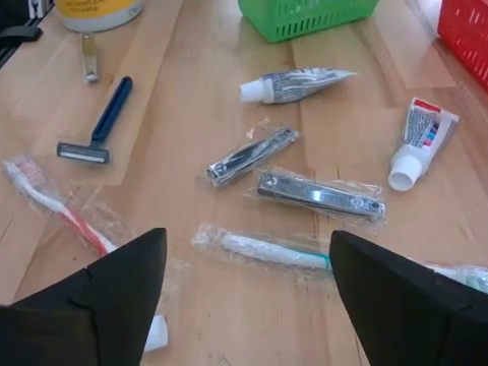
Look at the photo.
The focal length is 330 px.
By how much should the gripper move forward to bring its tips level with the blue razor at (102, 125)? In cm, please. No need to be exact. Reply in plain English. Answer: Moving straight along its axis, the tool tip reaches the level of the blue razor at (102, 125) after 19 centimetres.
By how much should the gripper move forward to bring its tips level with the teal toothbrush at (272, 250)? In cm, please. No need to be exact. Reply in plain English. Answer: Moving straight along its axis, the tool tip reaches the level of the teal toothbrush at (272, 250) after 7 centimetres.
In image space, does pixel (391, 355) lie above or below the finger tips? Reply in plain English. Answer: Pixel (391, 355) appears below the finger tips in the picture.
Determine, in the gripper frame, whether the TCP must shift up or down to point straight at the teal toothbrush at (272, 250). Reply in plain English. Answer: In the end effector's frame, pointing straight at the teal toothbrush at (272, 250) requires the gripper to move down.
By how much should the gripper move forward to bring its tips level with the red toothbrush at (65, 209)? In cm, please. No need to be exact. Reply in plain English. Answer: Moving straight along its axis, the tool tip reaches the level of the red toothbrush at (65, 209) after 11 centimetres.
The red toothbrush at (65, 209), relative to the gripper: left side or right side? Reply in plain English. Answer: To grasp the red toothbrush at (65, 209), the jaws have to slide left.
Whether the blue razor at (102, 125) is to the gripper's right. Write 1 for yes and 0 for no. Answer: 0
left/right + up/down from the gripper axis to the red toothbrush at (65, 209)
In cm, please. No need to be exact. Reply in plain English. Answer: In gripper coordinates, pointing the fingers straight at the red toothbrush at (65, 209) calls for a shift of 12 centimetres to the left and 4 centimetres down.
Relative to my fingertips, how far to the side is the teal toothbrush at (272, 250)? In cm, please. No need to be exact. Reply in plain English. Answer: The horizontal offset in the image from the tool tip to the teal toothbrush at (272, 250) is 2 centimetres to the right.
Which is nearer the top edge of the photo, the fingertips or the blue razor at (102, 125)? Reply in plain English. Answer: The blue razor at (102, 125) is nearer the top of the photo than the fingertips.
